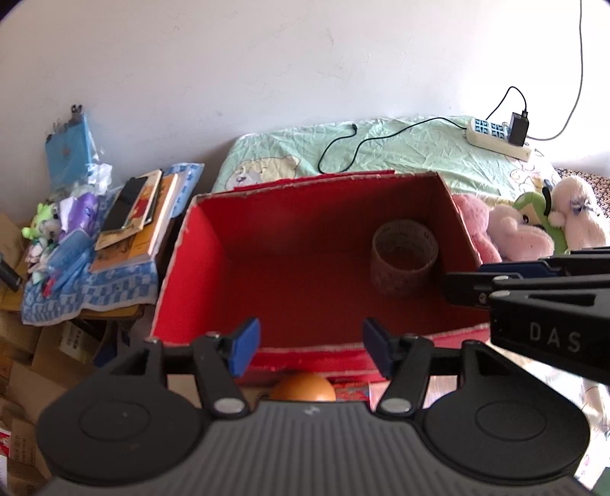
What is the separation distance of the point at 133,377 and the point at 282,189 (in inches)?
10.84

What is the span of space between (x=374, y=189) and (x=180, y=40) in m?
0.580

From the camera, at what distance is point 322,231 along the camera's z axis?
14.61 inches

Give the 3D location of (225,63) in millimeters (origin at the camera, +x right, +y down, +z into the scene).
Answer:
(-206, -438, 524)

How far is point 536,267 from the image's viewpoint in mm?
118

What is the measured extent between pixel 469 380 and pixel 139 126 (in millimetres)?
867

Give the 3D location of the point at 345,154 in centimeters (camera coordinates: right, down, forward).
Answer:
(6.3, -20.4, 56.2)

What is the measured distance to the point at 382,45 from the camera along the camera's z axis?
0.494 m

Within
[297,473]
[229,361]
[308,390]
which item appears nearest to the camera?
[297,473]

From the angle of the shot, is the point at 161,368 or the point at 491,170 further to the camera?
the point at 491,170

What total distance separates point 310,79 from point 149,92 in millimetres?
418

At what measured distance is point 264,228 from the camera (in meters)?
0.366

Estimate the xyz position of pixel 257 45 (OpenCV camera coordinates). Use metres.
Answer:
(-0.127, -0.460, 0.497)

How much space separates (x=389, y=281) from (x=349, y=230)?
8.8cm

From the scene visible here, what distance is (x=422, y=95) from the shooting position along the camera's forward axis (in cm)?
58.5

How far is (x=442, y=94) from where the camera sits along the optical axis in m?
0.576

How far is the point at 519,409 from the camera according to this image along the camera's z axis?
0.157ft

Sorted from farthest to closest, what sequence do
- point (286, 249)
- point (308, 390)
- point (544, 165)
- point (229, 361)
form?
point (544, 165) → point (286, 249) → point (308, 390) → point (229, 361)

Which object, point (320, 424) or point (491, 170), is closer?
point (320, 424)

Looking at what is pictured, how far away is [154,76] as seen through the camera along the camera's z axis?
0.521m

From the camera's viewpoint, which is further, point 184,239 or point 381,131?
point 381,131

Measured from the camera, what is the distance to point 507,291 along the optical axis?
0.084 metres

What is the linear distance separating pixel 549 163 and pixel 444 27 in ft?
1.312
